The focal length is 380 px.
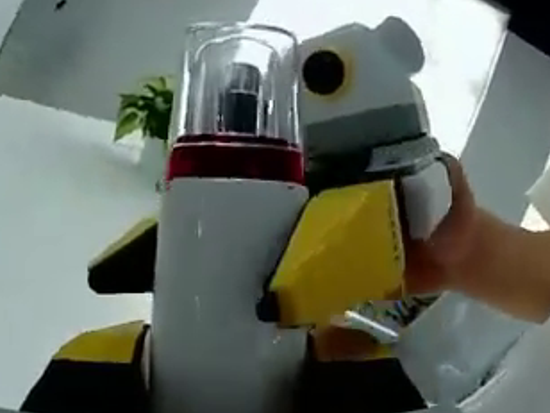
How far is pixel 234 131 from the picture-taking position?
91mm

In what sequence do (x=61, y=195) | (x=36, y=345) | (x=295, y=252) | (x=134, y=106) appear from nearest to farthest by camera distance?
(x=295, y=252)
(x=36, y=345)
(x=61, y=195)
(x=134, y=106)

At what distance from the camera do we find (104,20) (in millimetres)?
2575

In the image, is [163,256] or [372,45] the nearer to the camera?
[163,256]

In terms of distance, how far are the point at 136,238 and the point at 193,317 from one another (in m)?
0.039

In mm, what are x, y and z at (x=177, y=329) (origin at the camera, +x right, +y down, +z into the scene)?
(-22, 29, 83)

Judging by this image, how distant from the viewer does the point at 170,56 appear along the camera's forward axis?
251.8 cm

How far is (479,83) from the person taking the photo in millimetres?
2244

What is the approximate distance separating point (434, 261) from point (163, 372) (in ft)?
0.555

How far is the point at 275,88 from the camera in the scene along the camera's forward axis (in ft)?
0.315

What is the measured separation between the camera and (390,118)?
0.577 ft

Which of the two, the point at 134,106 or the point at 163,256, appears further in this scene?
the point at 134,106

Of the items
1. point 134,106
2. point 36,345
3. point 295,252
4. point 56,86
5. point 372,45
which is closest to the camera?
point 295,252

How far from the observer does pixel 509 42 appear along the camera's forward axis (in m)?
2.117

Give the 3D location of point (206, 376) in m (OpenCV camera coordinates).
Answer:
(-0.014, 0.040, 0.080)

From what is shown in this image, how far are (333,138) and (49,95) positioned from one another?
3.282m

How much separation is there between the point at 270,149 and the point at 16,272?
0.432 meters

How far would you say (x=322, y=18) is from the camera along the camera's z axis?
242.4 centimetres

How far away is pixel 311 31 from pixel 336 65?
2551mm

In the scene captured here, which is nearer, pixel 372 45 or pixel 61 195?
pixel 372 45

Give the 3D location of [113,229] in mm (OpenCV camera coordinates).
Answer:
(-294, 49, 651)

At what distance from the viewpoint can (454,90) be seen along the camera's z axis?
2287 mm
